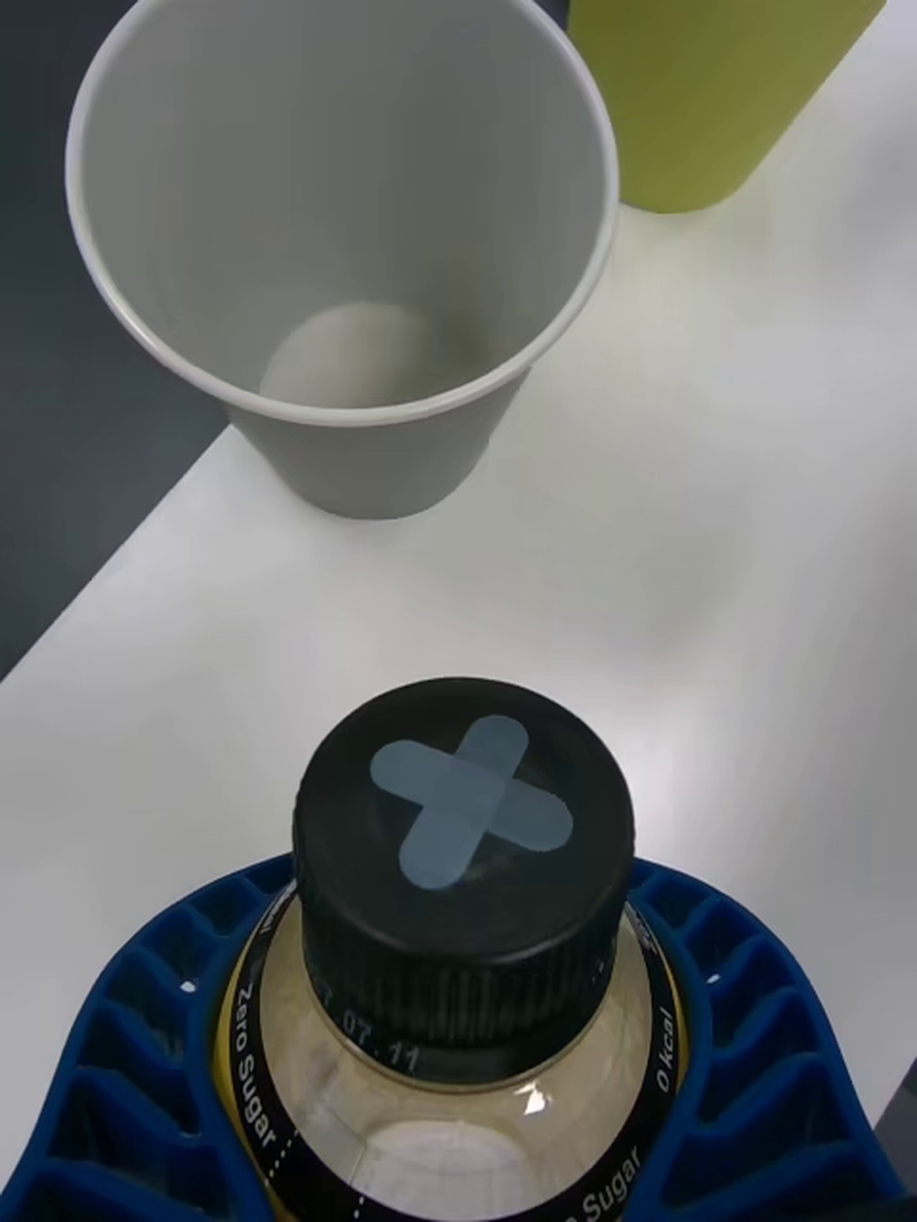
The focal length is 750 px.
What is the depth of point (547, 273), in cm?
35.0
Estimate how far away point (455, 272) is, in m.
0.457
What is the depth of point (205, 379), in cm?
26.0
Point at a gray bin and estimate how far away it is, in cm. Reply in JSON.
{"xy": [352, 251], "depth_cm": 46.3}
